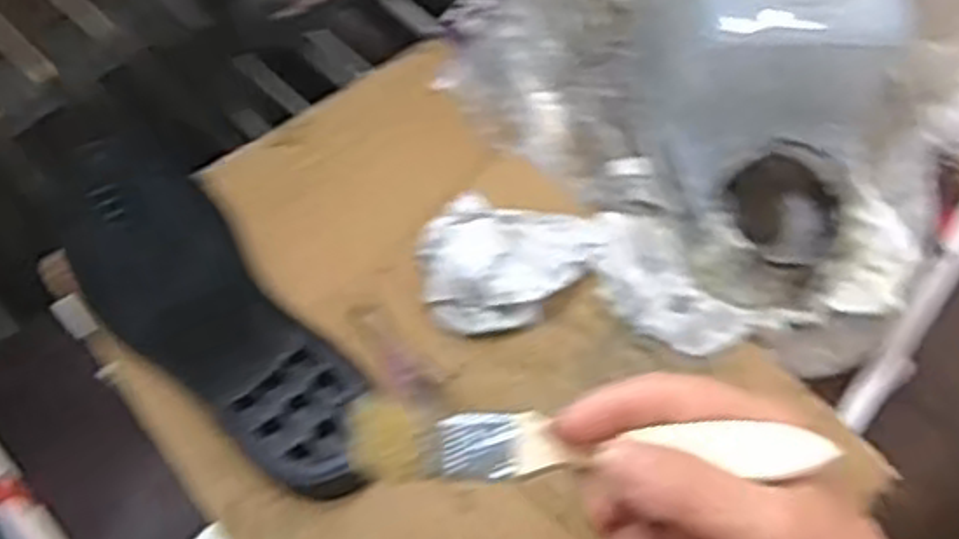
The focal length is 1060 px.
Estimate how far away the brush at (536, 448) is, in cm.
34.7
